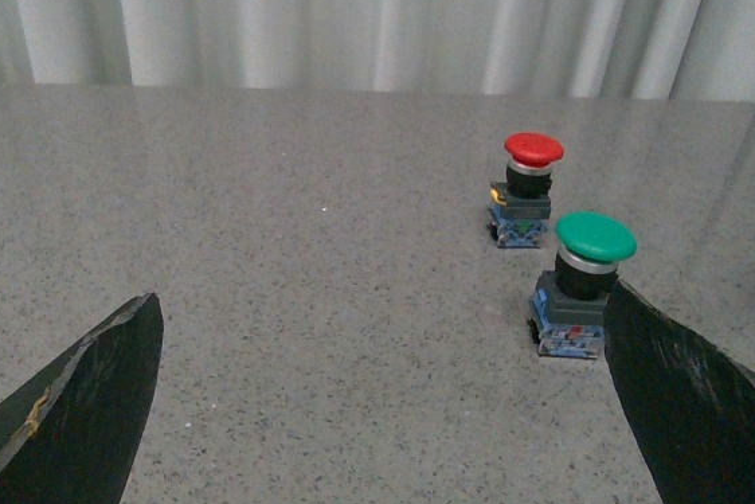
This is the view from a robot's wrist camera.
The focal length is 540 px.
[request] Along the approach direction, how far is the green button located at x=587, y=284 past the fingertips in centimetres?
[reply] 13 cm.
[request] What lateral offset do the fingertips have to make up to be aligned with the green button located at x=587, y=284 in centimetres?
[reply] Right: 12 cm.
[request] How far in front of the tool tip does the red button located at x=527, y=187 sit along the gripper's axis, ignoring sideways offset in centimetres?
[reply] 23 cm.
[request] Does the red button located at x=527, y=187 lie left or right of the jaws?
[reply] Right.
